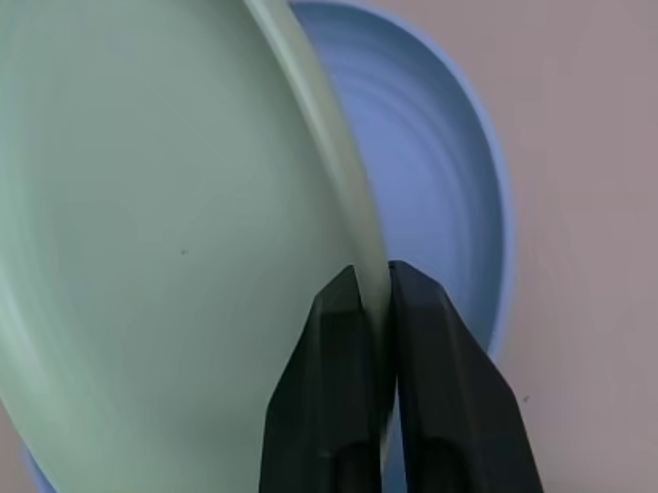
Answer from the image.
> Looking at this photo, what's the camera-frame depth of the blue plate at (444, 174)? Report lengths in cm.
About 21.5 centimeters
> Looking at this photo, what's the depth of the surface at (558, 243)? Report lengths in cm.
About 19.8 centimeters
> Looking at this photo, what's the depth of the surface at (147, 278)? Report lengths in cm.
About 18.5 centimeters
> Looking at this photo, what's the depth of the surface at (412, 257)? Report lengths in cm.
About 20.6 centimeters
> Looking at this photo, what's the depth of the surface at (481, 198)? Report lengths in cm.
About 20.5 centimeters
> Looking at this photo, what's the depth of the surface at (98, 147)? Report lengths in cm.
About 18.2 centimeters
